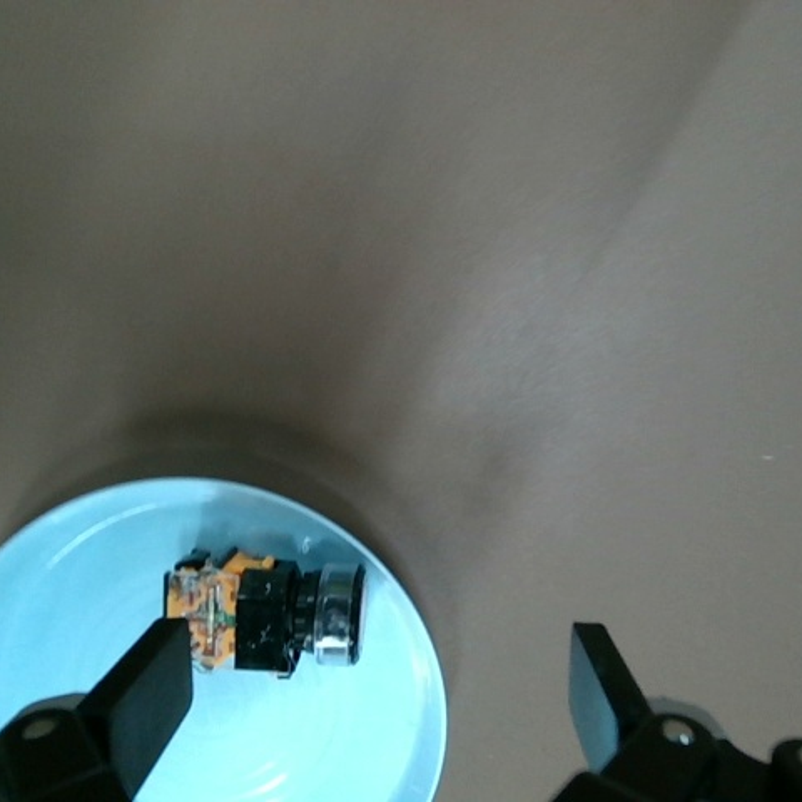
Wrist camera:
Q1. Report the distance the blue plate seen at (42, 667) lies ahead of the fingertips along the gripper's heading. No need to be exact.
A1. Around 8 cm to go.

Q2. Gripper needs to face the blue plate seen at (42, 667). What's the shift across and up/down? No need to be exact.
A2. Shift it 14 cm left and 5 cm down.

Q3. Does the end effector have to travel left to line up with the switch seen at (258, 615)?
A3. Yes

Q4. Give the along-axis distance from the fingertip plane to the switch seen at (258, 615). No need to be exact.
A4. 5 cm or so.

